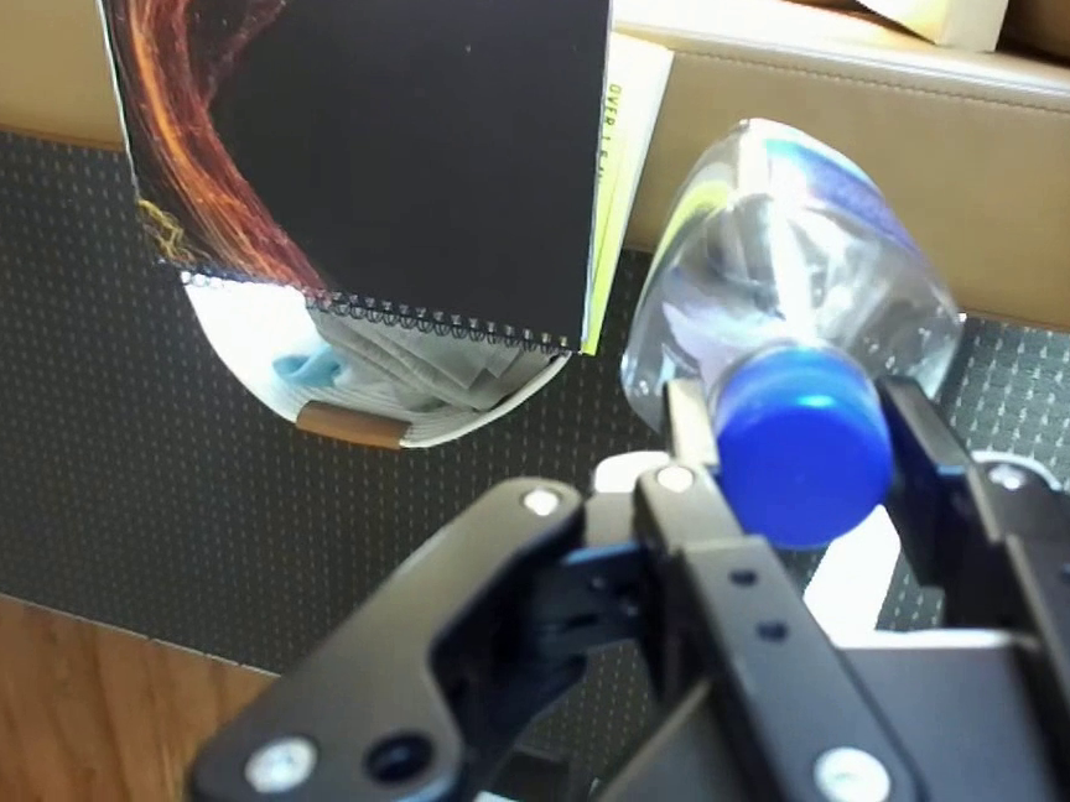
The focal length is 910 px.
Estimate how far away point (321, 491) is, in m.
1.390
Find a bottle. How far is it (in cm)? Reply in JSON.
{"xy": [795, 302], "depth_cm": 20.0}
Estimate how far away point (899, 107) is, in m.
0.367
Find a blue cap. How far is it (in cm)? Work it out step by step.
Pixel: (801, 426)
Endpoints: (790, 347), (815, 545)
Size in pixels = √((815 - 790)² + (545 - 347)²) = 200 px
Physical size ≈ 3.6 cm
Distance = focal length · physical size / size in pixels = 910 · 3.6 / 200 = 16.4 cm
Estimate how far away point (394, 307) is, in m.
0.408
